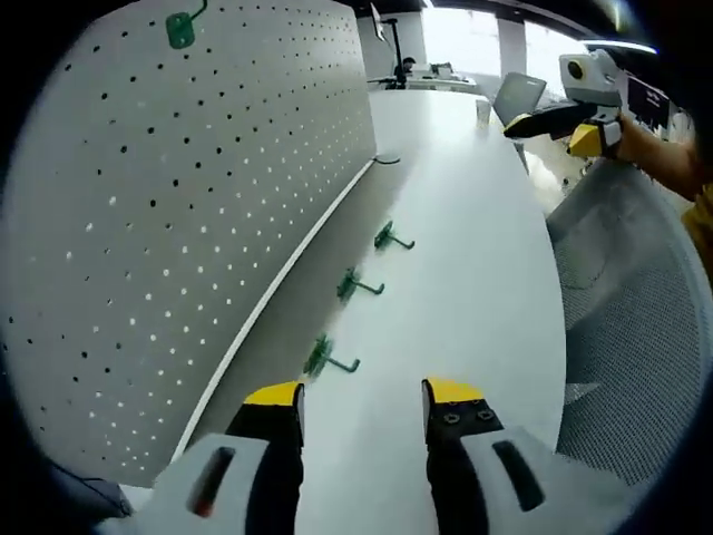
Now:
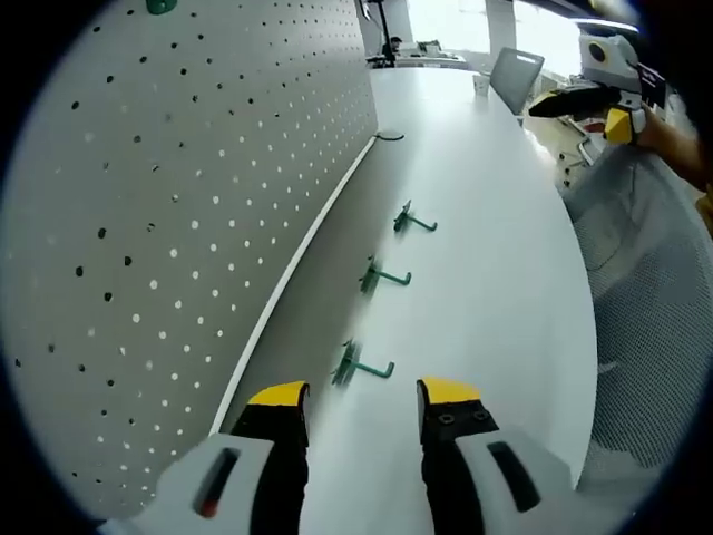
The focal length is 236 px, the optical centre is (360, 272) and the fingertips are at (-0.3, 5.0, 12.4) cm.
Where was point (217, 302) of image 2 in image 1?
[201, 315]
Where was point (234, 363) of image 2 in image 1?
[215, 367]
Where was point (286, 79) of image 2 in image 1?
[289, 97]
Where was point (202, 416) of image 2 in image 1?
[182, 408]
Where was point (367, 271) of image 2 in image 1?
[344, 279]
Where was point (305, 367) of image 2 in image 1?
[280, 368]
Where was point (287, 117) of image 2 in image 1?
[287, 140]
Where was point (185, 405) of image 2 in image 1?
[167, 398]
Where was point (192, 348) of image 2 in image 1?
[177, 351]
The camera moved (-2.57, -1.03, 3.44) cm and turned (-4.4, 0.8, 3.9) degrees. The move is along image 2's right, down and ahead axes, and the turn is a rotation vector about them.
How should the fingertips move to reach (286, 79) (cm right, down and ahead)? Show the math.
In image 1: (289, 97)
Lens distortion: significant, but it mostly cancels in the depth
Corrected for the turn = (289, 97) rotated by (4.4, -0.8, -3.9) degrees = (268, 72)
Shift in x = 268 - 286 = -18 px
Pixels from centre = 268 - 360 = -92 px
Depth = (focal length × move right - pixels from centre × move ahead) / shift = (236 × (-2.57) - (-92) × 3.44) / (-18) = (-606.52 - (-316.48)) / (-18) = -290.04 / (-18) = 16.1 cm
Right of the camera ≈ -7.0 cm
Down from the camera ≈ -18.4 cm
From the fingertips = (right, down, depth) - fingertips = (-7.0, -18.4, 16.1) - (-0.3, 5.0, 12.4) = (-6.7, -23.4, 3.7) cm
Between the fingers? no
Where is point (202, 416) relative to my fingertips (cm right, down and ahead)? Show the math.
In image 1: (182, 408)
Lens distortion: too large to triangulate
Depth by eye ≈ 14.7 cm
Right of the camera ≈ -14.2 cm
Down from the camera ≈ 12.9 cm
From the fingertips = (right, down, depth) - fingertips = (-14.2, 12.9, 14.7) - (-0.3, 5.0, 12.4) = (-13.9, 7.9, 2.3) cm
Between the fingers? no
